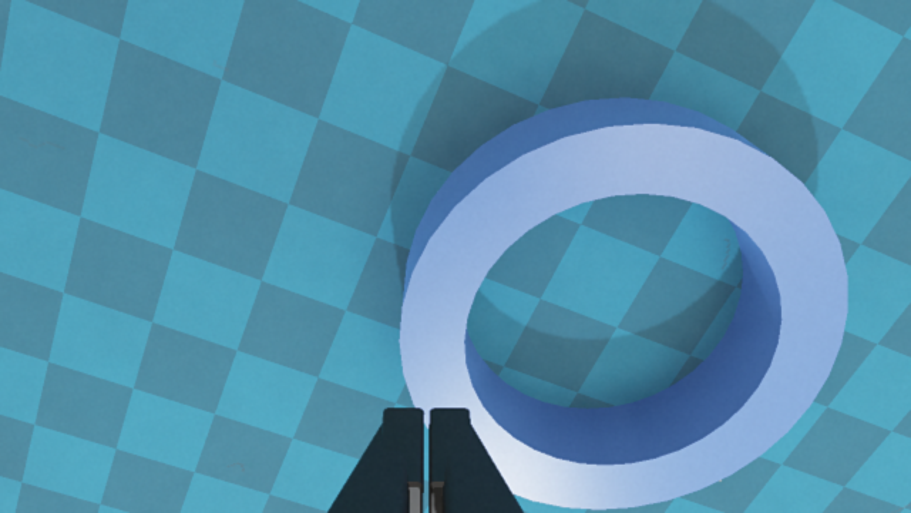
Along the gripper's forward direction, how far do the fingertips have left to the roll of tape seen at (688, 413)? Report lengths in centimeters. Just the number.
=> 6.7
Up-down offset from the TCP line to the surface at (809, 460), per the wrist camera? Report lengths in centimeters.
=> down 7.8
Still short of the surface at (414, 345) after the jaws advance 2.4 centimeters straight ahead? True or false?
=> true
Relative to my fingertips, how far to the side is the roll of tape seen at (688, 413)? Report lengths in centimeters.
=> right 7.0
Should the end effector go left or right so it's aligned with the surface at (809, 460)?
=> right
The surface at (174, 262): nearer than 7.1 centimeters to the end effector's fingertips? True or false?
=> false
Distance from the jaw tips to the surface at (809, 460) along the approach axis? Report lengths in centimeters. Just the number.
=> 8.0
